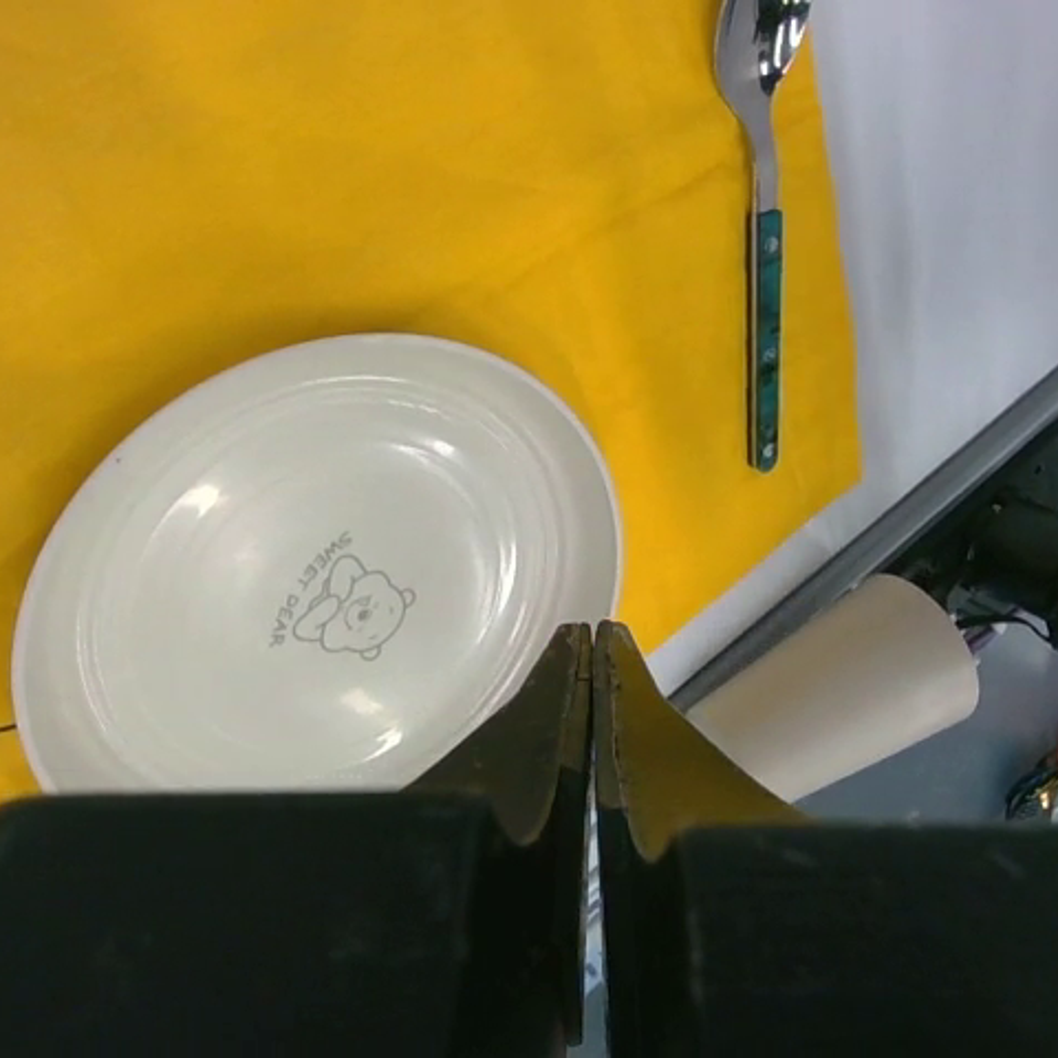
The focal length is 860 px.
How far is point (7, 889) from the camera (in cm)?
3.2
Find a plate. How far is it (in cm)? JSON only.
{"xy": [322, 563], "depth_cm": 28.2}
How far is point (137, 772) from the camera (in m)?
0.265
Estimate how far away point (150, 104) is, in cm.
20.9
